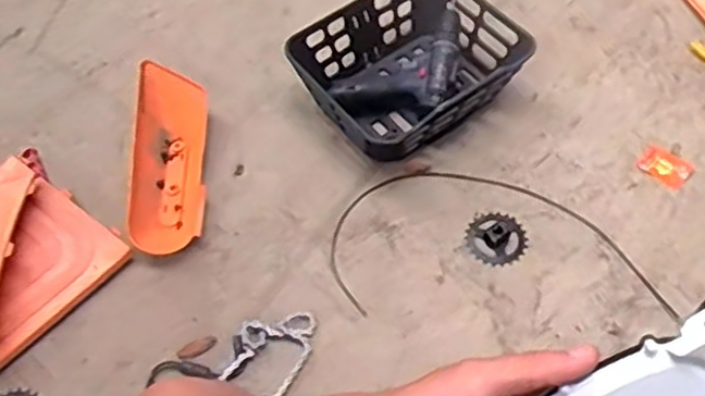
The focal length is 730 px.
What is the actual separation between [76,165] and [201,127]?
0.207 meters

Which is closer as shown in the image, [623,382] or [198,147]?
[623,382]

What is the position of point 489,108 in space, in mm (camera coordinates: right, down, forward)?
(222, -146, 1188)

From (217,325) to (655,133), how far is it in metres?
0.733

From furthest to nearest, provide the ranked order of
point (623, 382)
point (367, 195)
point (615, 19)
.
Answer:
point (615, 19), point (367, 195), point (623, 382)

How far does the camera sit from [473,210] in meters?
1.083

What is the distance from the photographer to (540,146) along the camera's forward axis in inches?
44.78

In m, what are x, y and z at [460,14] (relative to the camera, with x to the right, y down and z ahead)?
(0.178, -0.302, 1.203)

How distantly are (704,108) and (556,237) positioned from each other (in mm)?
365

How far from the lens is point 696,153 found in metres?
1.128

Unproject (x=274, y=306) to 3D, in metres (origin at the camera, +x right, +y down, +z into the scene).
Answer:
(-0.108, 0.150, 1.009)

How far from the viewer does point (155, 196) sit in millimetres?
1109

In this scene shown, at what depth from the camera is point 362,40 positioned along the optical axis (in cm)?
122.1

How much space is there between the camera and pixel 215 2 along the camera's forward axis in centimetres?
134.2

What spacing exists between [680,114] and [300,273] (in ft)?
2.166

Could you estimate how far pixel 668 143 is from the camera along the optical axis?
1.139m

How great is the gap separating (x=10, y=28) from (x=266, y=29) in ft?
1.568

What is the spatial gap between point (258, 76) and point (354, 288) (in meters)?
0.434

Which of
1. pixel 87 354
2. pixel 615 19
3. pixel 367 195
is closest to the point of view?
pixel 87 354

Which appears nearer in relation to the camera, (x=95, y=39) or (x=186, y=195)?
(x=186, y=195)

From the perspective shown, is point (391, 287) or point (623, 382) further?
point (391, 287)

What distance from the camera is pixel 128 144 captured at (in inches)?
45.71

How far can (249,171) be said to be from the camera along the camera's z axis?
1.142 m
